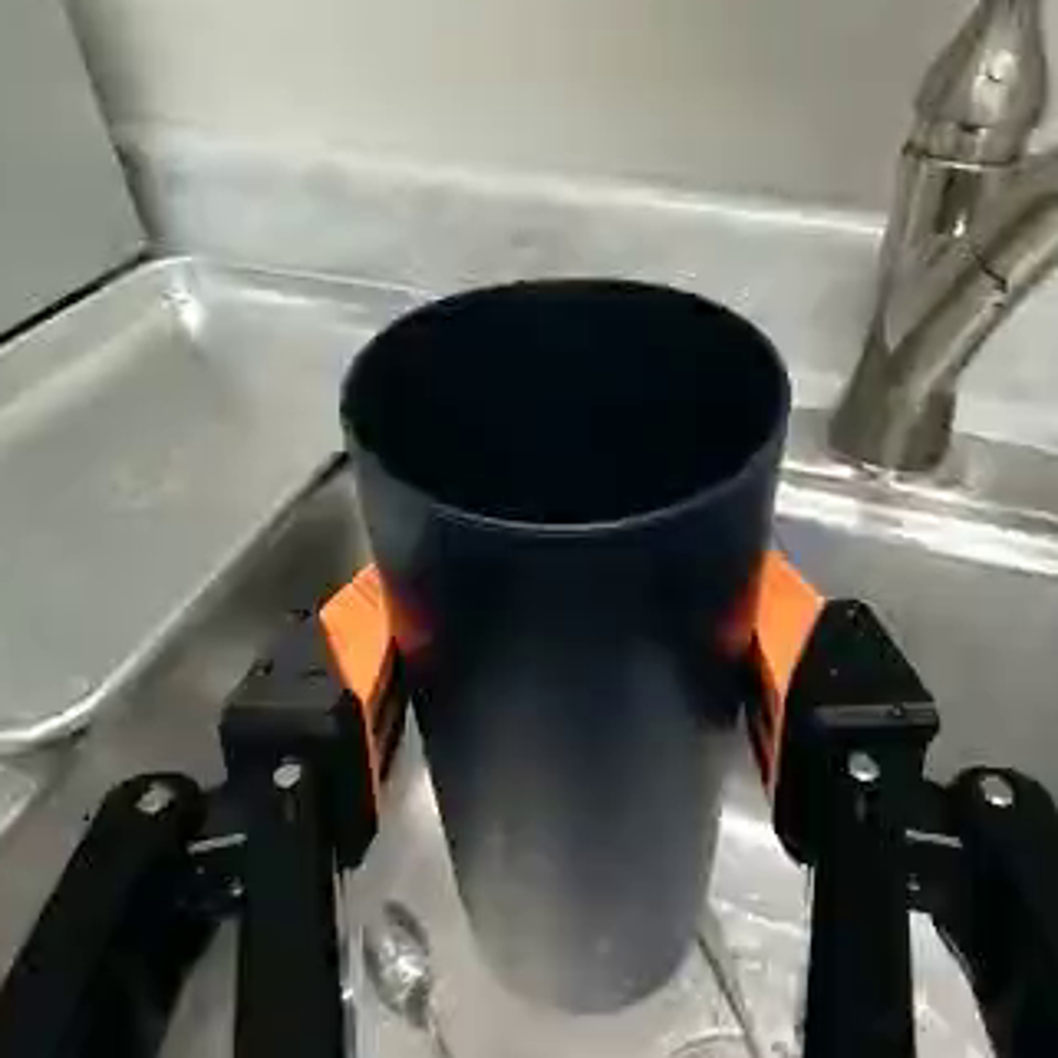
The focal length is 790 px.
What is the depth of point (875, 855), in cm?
11.1
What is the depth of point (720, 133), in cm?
43.2
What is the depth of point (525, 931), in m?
0.178
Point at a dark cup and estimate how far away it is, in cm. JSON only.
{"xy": [561, 446], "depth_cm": 18.9}
